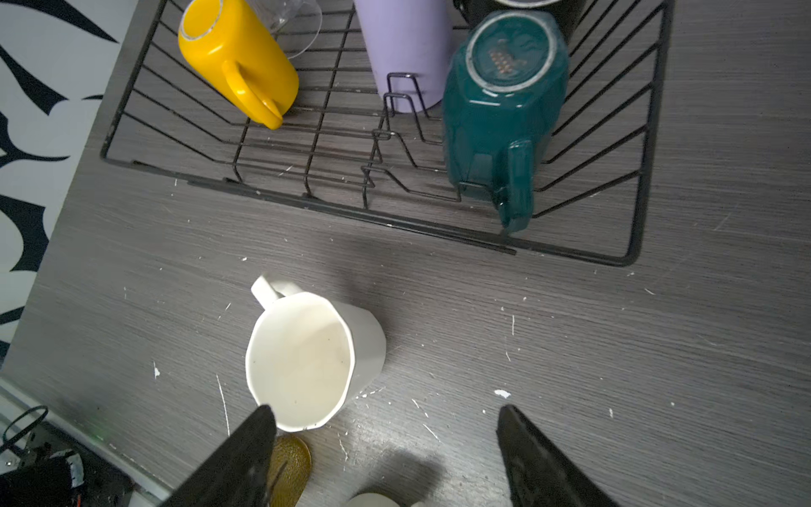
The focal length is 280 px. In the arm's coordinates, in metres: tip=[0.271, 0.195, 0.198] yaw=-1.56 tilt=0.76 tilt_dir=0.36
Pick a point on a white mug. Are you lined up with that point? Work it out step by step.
White mug: pixel (317, 345)
Where the gripper would land if it went straight down: (453, 360)
Offset right in the image ≈ -0.121 m
Offset up in the image ≈ 0.011 m
Image right, in the arm's axes = (cos(yaw), sin(yaw)) = (cos(-1.56), sin(-1.56)) = (0.011, -1.000)
Image up, in the arm's axes = (-sin(yaw), cos(yaw)) = (1.000, 0.011)
Move = offset right × image right + offset up × image up = -0.121 × (0.011, -1.000) + 0.011 × (1.000, 0.011) = (0.010, 0.121) m
New position = tip + move = (0.271, 0.195) + (0.010, 0.121) = (0.281, 0.316) m
Distance to move = √(0.010² + 0.121²) = 0.121 m
Lined up (within 0.02 m)? 0.121 ≥ 0.02, so no
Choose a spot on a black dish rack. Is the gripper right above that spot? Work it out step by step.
Black dish rack: pixel (350, 159)
Where the gripper would land if it went straight down: (453, 360)
Offset right in the image ≈ -0.100 m
Offset up in the image ≈ 0.197 m
Image right, in the arm's axes = (cos(yaw), sin(yaw)) = (cos(-1.56), sin(-1.56)) = (0.011, -1.000)
Image up, in the arm's axes = (-sin(yaw), cos(yaw)) = (1.000, 0.011)
Move = offset right × image right + offset up × image up = -0.100 × (0.011, -1.000) + 0.197 × (1.000, 0.011) = (0.196, 0.102) m
New position = tip + move = (0.271, 0.195) + (0.196, 0.102) = (0.467, 0.297) m
Distance to move = √(0.196² + 0.102²) = 0.221 m
Lined up (within 0.02 m)? 0.221 ≥ 0.02, so no
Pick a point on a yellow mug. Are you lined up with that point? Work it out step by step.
Yellow mug: pixel (229, 48)
Where the gripper would land if it went straight down: (453, 360)
Offset right in the image ≈ -0.176 m
Offset up in the image ≈ 0.260 m
Image right, in the arm's axes = (cos(yaw), sin(yaw)) = (cos(-1.56), sin(-1.56)) = (0.011, -1.000)
Image up, in the arm's axes = (-sin(yaw), cos(yaw)) = (1.000, 0.011)
Move = offset right × image right + offset up × image up = -0.176 × (0.011, -1.000) + 0.260 × (1.000, 0.011) = (0.258, 0.179) m
New position = tip + move = (0.271, 0.195) + (0.258, 0.179) = (0.529, 0.374) m
Distance to move = √(0.258² + 0.179²) = 0.314 m
Lined up (within 0.02 m)? 0.314 ≥ 0.02, so no
